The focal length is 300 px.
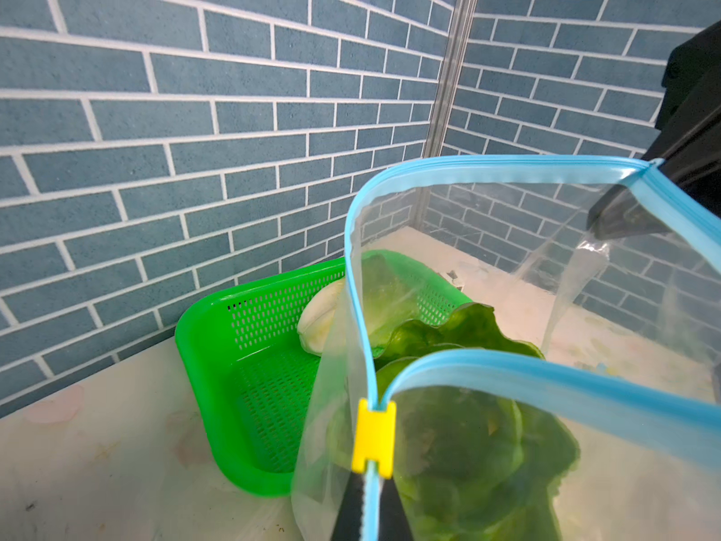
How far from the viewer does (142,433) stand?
13.50 inches

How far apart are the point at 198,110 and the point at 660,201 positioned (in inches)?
17.13

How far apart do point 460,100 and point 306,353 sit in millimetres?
685

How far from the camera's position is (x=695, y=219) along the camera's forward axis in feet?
0.396

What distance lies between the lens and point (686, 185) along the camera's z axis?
0.448ft

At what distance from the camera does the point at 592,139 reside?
0.625m

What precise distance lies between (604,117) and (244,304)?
0.745m

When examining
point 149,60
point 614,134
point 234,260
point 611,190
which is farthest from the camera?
point 614,134

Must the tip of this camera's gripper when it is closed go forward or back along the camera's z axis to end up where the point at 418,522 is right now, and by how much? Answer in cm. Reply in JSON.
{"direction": "forward", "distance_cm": 3.5}

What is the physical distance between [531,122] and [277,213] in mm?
591

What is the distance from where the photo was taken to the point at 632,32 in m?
0.552

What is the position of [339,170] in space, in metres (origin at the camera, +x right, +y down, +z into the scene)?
(-0.039, -0.180, 0.607)

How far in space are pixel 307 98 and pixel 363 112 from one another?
142mm

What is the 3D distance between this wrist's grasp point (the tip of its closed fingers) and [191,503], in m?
0.308

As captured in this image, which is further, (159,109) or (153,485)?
(159,109)

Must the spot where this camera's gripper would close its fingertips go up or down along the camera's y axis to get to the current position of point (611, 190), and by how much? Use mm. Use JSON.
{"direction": "up", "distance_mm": 95}

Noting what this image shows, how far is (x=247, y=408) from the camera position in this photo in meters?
0.374

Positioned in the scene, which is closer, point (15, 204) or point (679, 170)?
point (679, 170)

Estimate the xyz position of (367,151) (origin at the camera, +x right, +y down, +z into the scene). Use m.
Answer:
(0.016, -0.230, 0.647)

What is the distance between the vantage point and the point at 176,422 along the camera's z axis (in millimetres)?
358

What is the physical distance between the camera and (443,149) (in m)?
0.836

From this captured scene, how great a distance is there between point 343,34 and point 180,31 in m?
0.245

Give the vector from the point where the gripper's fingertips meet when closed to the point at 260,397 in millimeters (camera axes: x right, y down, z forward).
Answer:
(-131, 98, 295)

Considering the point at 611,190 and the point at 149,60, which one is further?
the point at 149,60

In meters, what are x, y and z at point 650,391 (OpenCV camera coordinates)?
(0.089, 0.035, 0.088)

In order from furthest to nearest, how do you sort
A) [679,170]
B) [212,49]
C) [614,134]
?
1. [614,134]
2. [212,49]
3. [679,170]

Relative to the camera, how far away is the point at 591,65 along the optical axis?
59.8cm
